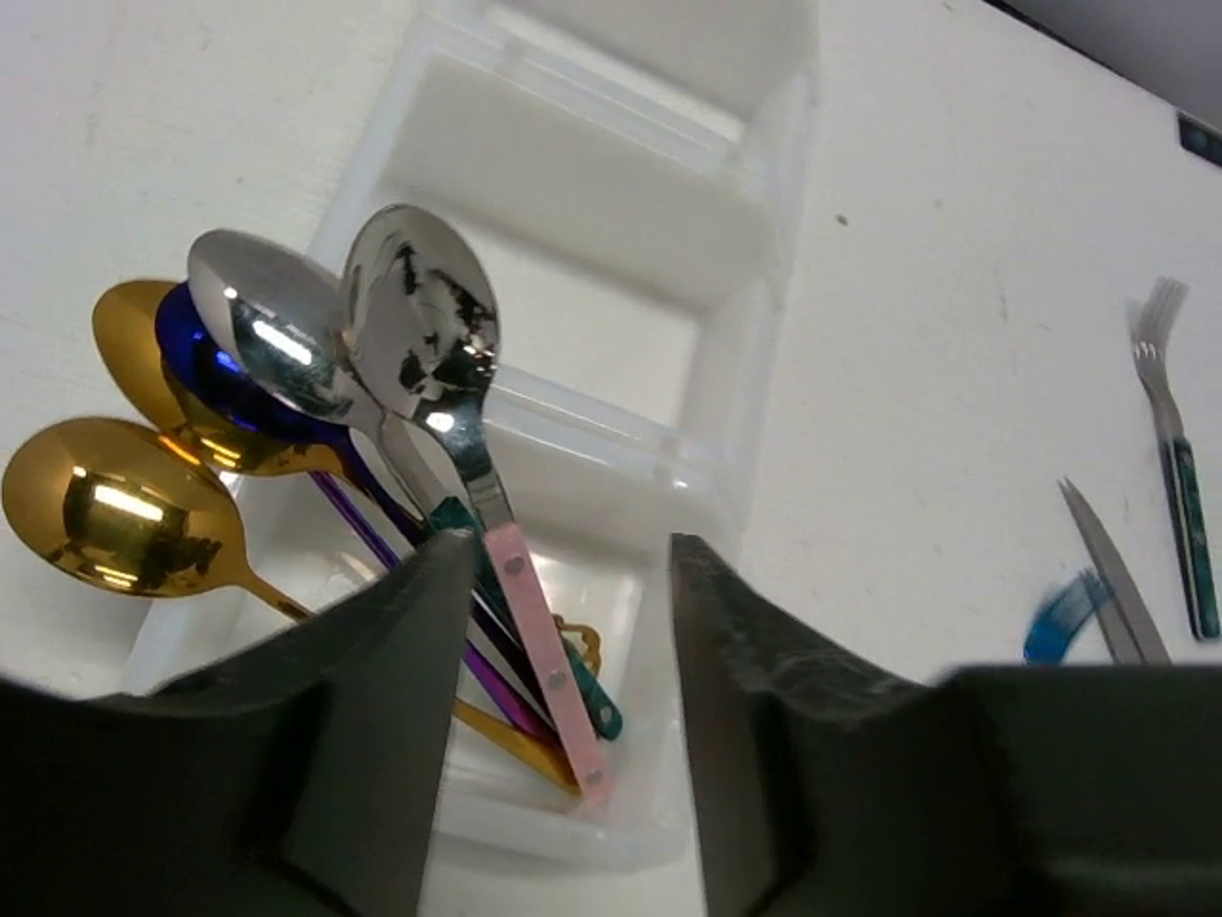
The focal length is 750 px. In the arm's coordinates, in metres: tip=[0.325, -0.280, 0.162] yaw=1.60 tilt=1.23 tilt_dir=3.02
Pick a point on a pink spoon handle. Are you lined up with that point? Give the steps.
Pink spoon handle: pixel (545, 640)
Going straight down, the gripper lands at: (433, 622)
Error right in the image ≈ 0.028 m
Error up in the image ≈ -0.010 m
Image right, in the arm's axes = (cos(yaw), sin(yaw)) = (cos(1.60), sin(1.60)) = (-0.029, 1.000)
Image up, in the arm's axes = (-sin(yaw), cos(yaw)) = (-1.000, -0.029)
Move = error right × image right + error up × image up = 0.028 × (-0.029, 1.000) + (-0.010) × (-1.000, -0.029) = (0.009, 0.028) m
Goal = tip + move = (0.325, -0.280) + (0.009, 0.028) = (0.334, -0.252) m
Length of the move = √(0.009² + 0.028²) = 0.029 m
Lined up (within 0.02 m)? 0.029 ≥ 0.02, so no
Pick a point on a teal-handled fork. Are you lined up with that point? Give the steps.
Teal-handled fork: pixel (1179, 488)
Going straight down, the gripper lands at: (433, 622)
Error right in the image ≈ 0.420 m
Error up in the image ≈ 0.089 m
Image right, in the arm's axes = (cos(yaw), sin(yaw)) = (cos(1.60), sin(1.60)) = (-0.029, 1.000)
Image up, in the arm's axes = (-sin(yaw), cos(yaw)) = (-1.000, -0.029)
Move = error right × image right + error up × image up = 0.420 × (-0.029, 1.000) + 0.089 × (-1.000, -0.029) = (-0.101, 0.417) m
Goal = tip + move = (0.325, -0.280) + (-0.101, 0.417) = (0.224, 0.137) m
Length of the move = √((-0.101)² + 0.417²) = 0.429 m
Lined up (within 0.02 m)? 0.429 ≥ 0.02, so no
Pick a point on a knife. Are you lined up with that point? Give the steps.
Knife: pixel (1117, 593)
Going straight down, the gripper lands at: (433, 622)
Error right in the image ≈ 0.359 m
Error up in the image ≈ 0.027 m
Image right, in the arm's axes = (cos(yaw), sin(yaw)) = (cos(1.60), sin(1.60)) = (-0.029, 1.000)
Image up, in the arm's axes = (-sin(yaw), cos(yaw)) = (-1.000, -0.029)
Move = error right × image right + error up × image up = 0.359 × (-0.029, 1.000) + 0.027 × (-1.000, -0.029) = (-0.037, 0.358) m
Goal = tip + move = (0.325, -0.280) + (-0.037, 0.358) = (0.288, 0.078) m
Length of the move = √((-0.037)² + 0.358²) = 0.360 m
Lined up (within 0.02 m)? 0.360 ≥ 0.02, so no
